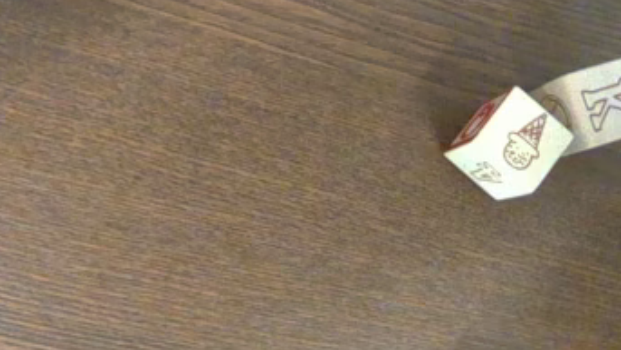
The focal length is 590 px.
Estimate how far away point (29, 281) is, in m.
0.223
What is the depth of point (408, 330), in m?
0.239
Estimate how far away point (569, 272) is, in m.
0.250
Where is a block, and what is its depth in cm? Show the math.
Position in the image: (507, 147)
Edges: (479, 184), (540, 107)
Size in the image = sqrt((540 - 479)^2 + (184 - 107)^2) = 98 px
Physical size ≈ 3.7 cm
Depth = focal length * physical size / size in the image = 590 * 3.7 / 98 = 22.3 cm
